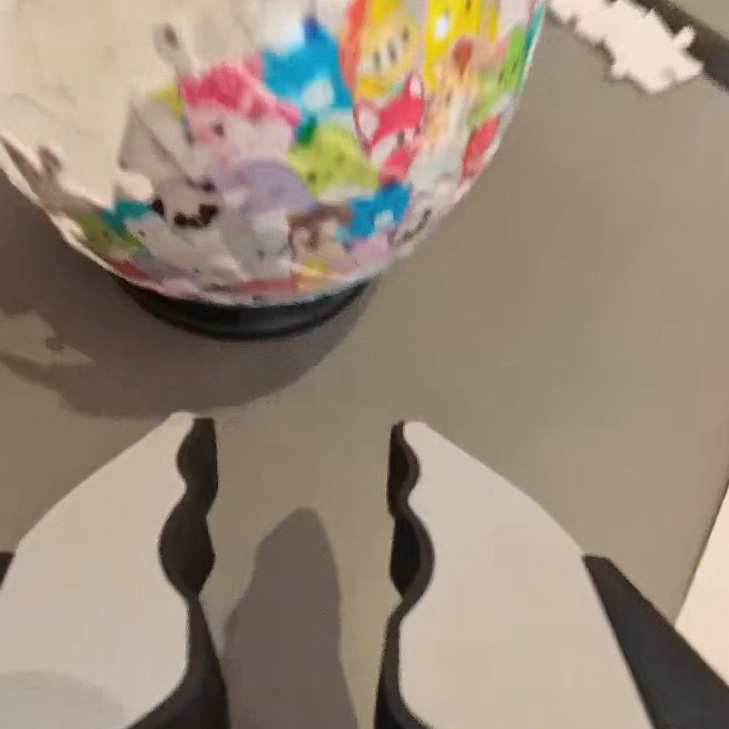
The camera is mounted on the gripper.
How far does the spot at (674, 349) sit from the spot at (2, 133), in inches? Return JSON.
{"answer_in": 7.7}

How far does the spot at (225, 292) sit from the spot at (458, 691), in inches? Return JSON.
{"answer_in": 4.1}

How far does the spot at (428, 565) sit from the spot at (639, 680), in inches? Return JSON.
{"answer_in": 1.1}

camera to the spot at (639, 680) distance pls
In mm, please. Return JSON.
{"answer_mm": 73}

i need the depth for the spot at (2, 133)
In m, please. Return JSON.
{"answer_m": 0.132}

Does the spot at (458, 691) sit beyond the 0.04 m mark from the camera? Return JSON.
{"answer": true}

